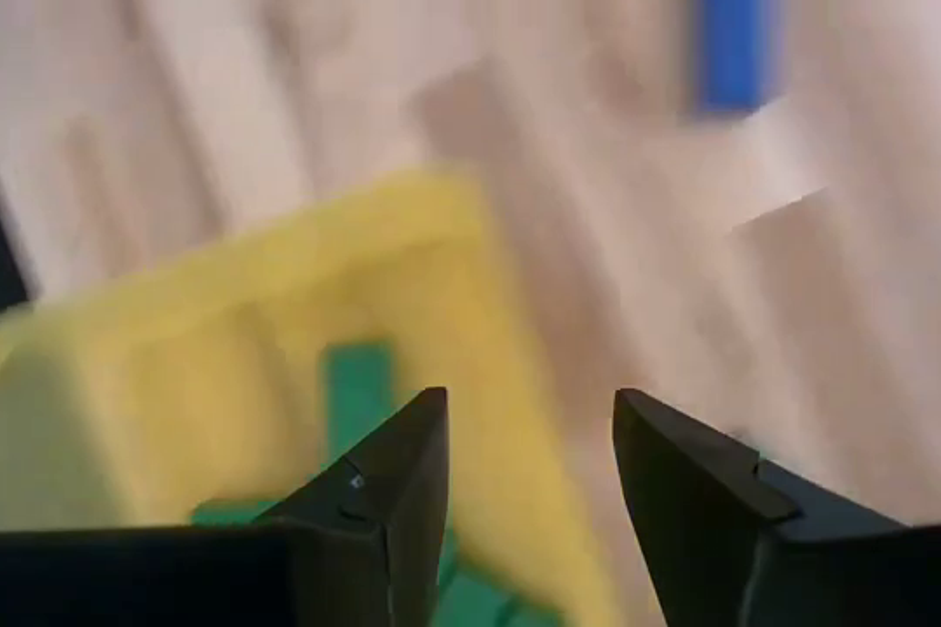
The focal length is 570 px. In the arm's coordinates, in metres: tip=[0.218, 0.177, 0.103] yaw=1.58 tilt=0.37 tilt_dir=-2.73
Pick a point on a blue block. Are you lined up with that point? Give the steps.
Blue block: at (727, 84)
Going straight down, the gripper lands at: (564, 354)
Offset right in the image ≈ 0.058 m
Offset up in the image ≈ 0.099 m
Image right, in the arm's axes = (cos(yaw), sin(yaw)) = (cos(1.58), sin(1.58)) = (-0.009, 1.000)
Image up, in the arm's axes = (-sin(yaw), cos(yaw)) = (-1.000, -0.009)
Move = offset right × image right + offset up × image up = 0.058 × (-0.009, 1.000) + 0.099 × (-1.000, -0.009) = (-0.100, 0.057) m
Target = tip + move = (0.218, 0.177) + (-0.100, 0.057) = (0.118, 0.234) m
Distance to move = √((-0.100)² + 0.057²) = 0.115 m
Lined up (within 0.02 m)? 0.115 ≥ 0.02, so no
